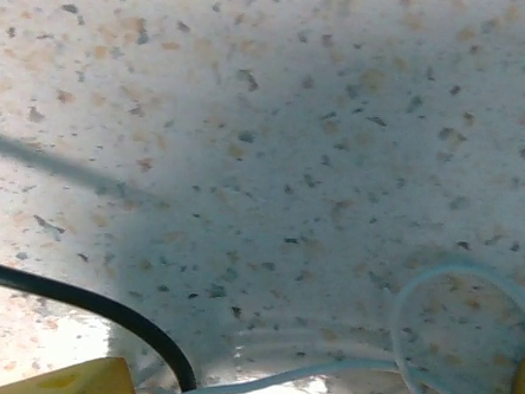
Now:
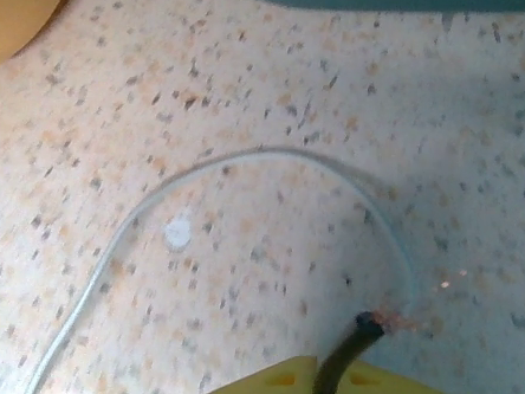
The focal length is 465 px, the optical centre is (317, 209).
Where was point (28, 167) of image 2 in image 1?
out of view
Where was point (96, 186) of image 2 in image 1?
out of view
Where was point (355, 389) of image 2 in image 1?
on the gripper
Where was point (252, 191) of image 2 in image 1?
out of view
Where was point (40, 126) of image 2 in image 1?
out of view
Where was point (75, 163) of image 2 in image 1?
out of view
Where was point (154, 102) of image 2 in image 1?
out of view
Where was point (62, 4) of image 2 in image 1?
out of view
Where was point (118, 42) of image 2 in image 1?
out of view
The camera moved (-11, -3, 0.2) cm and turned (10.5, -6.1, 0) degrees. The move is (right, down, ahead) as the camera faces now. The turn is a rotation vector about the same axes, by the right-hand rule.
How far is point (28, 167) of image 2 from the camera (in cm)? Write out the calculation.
Match in image 1: out of view, so can't triangulate
Depth: about 12.1 cm
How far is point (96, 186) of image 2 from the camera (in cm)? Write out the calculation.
Match in image 1: out of view, so can't triangulate
Depth: about 11.8 cm
